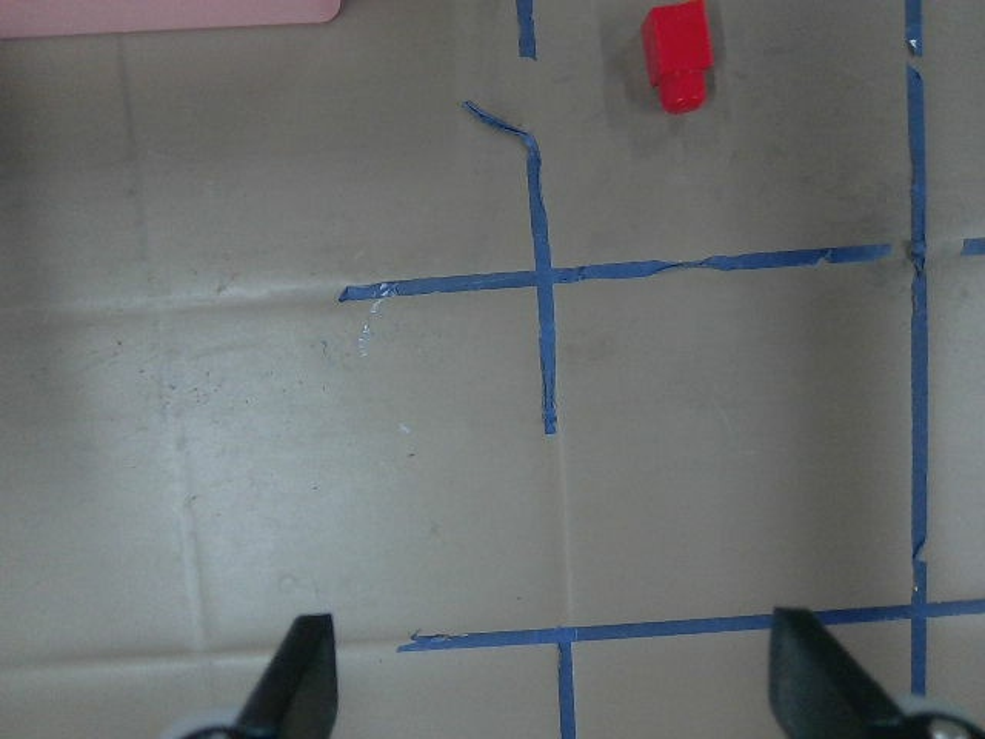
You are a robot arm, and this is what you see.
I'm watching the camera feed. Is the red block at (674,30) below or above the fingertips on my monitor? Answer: Above.
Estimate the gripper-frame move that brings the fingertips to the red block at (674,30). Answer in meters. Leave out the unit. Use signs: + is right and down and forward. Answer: [0.089, -0.223, 0.274]
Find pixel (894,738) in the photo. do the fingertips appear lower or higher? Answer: Higher.
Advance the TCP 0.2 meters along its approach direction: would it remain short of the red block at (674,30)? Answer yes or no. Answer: Yes.
